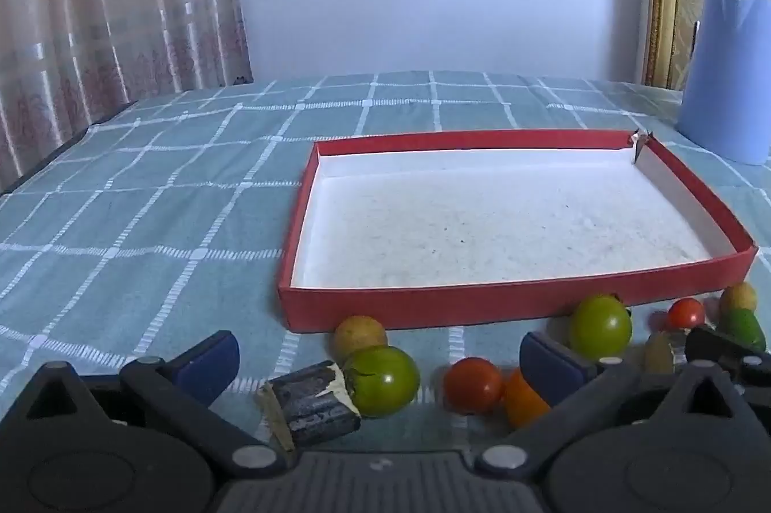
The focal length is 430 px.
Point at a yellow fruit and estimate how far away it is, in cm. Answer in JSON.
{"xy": [358, 332], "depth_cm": 19.8}
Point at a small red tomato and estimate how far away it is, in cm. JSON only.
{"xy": [473, 384], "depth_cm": 17.3}
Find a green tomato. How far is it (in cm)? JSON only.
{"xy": [600, 322], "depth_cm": 18.5}
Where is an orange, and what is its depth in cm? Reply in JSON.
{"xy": [524, 405], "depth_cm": 15.6}
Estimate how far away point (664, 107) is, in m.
0.538
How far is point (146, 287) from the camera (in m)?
0.260
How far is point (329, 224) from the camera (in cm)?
31.1
